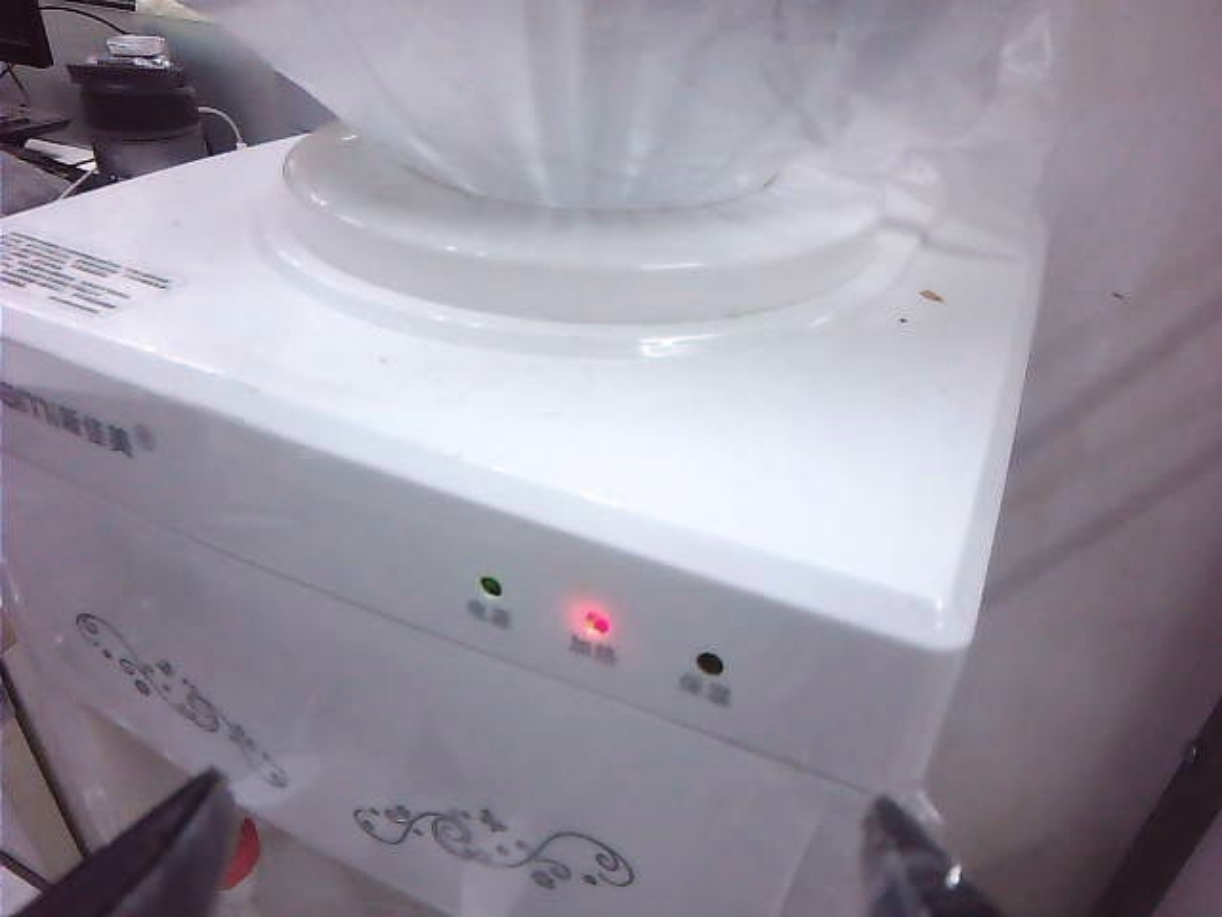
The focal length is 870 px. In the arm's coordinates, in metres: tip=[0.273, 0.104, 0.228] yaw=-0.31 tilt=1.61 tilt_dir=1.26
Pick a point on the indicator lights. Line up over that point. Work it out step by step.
Indicator lights: pixel (596, 623)
Going straight down, the gripper lands at: (545, 892)
Offset right in the image: about 0.003 m
Offset up in the image: about 0.068 m
Image right, in the arm's axes = (cos(yaw), sin(yaw)) = (cos(-0.31), sin(-0.31)) = (0.952, -0.305)
Image up, in the arm's axes = (-sin(yaw), cos(yaw)) = (0.305, 0.952)
Move = offset right * image right + offset up * image up = 0.003 * (0.952, -0.305) + 0.068 * (0.305, 0.952) = (0.024, 0.064) m
Target = tip + move = (0.273, 0.104) + (0.024, 0.064) = (0.297, 0.168) m
Length of the move = sqrt(0.024^2 + 0.064^2) = 0.068 m
Lined up before the move (within 0.02 m)? 0.068 >= 0.02, so no
